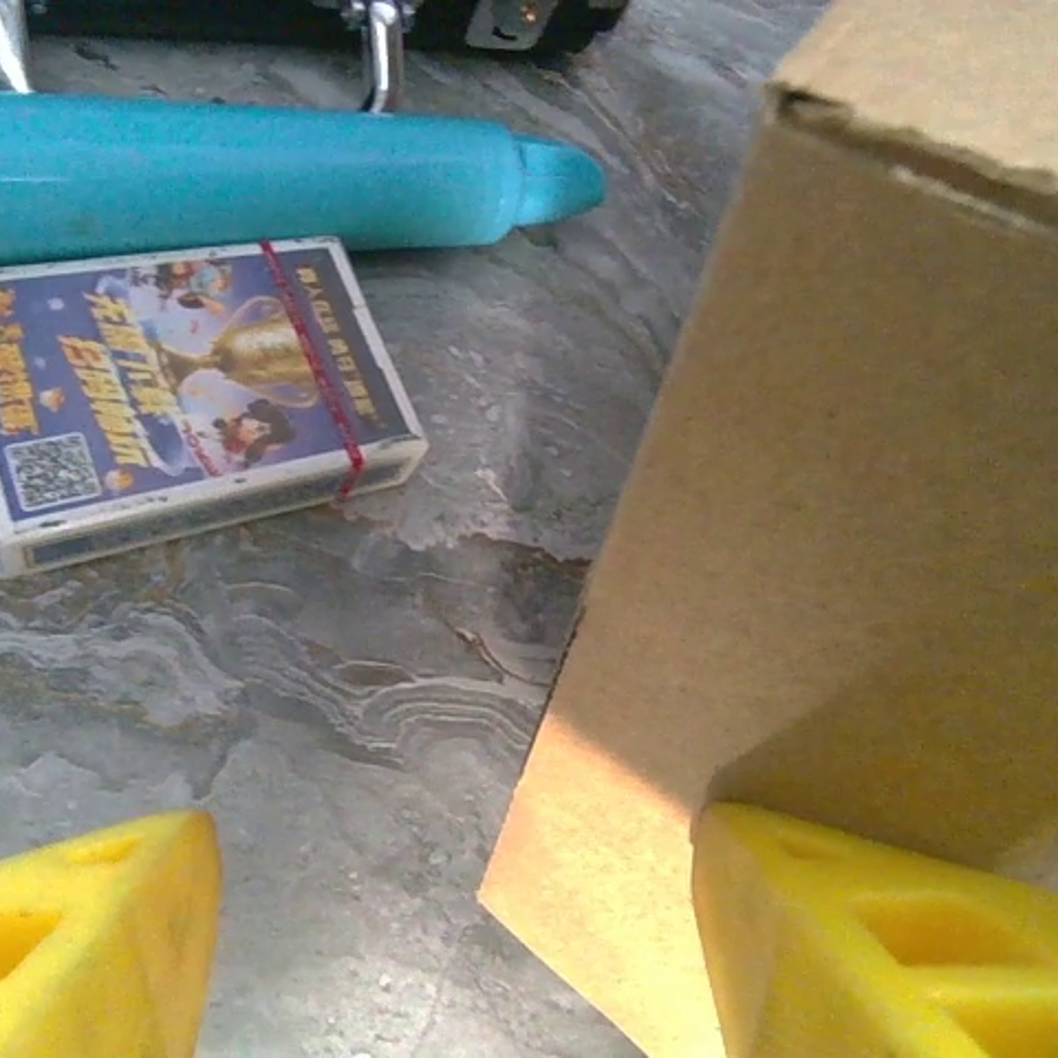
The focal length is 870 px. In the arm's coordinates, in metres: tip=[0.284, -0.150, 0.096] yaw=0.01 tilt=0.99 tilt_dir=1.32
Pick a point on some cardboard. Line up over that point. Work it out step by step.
Cardboard: pixel (858, 605)
Going straight down, the gripper lands at: (294, 912)
Gap right in the picture ≈ 0.015 m
Gap up in the picture ≈ 0.013 m
Picture right, in the arm's axes = (cos(yaw), sin(yaw)) = (cos(0.01), sin(0.01)) = (1.000, 0.010)
Picture up, in the arm's axes = (-sin(yaw), cos(yaw)) = (-0.010, 1.000)
Move = gap right · picture right + gap up · picture up = 0.015 · (1.000, 0.010) + 0.013 · (-0.010, 1.000) = (0.015, 0.013) m
New position = tip + move = (0.284, -0.150) + (0.015, 0.013) = (0.299, -0.137) m
Distance to move = √(0.015² + 0.013²) = 0.01985 m
Lined up to begin with (within 0.02 m)? 0.01985 < 0.02, so yes
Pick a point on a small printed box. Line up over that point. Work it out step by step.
Small printed box: pixel (153, 397)
Going straight down, the gripper lands at: (294, 912)
Gap right in the picture ≈ -0.041 m
Gap up in the picture ≈ 0.091 m
Picture right, in the arm's axes = (cos(yaw), sin(yaw)) = (cos(0.01), sin(0.01)) = (1.000, 0.010)
Picture up, in the arm's axes = (-sin(yaw), cos(yaw)) = (-0.010, 1.000)
Move = gap right · picture right + gap up · picture up = -0.041 · (1.000, 0.010) + 0.091 · (-0.010, 1.000) = (-0.042, 0.091) m
New position = tip + move = (0.284, -0.150) + (-0.042, 0.091) = (0.242, -0.059) m
Distance to move = √((-0.042)² + 0.091²) = 0.100 m
Lined up to begin with (within 0.02 m)? 0.100 ≥ 0.02, so no
